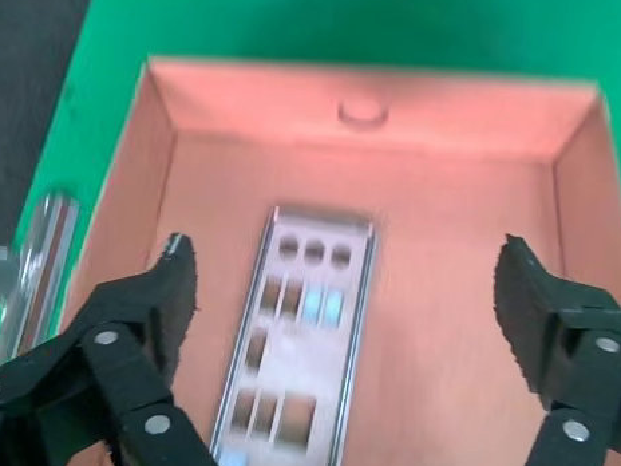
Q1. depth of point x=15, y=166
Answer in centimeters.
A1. 40.7

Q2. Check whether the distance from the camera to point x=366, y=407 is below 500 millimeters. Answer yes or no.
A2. Yes

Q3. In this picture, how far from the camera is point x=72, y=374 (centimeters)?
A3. 11.1

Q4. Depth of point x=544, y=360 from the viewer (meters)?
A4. 0.128

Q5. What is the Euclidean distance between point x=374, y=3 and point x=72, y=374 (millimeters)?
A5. 341

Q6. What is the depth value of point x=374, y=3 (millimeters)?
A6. 387

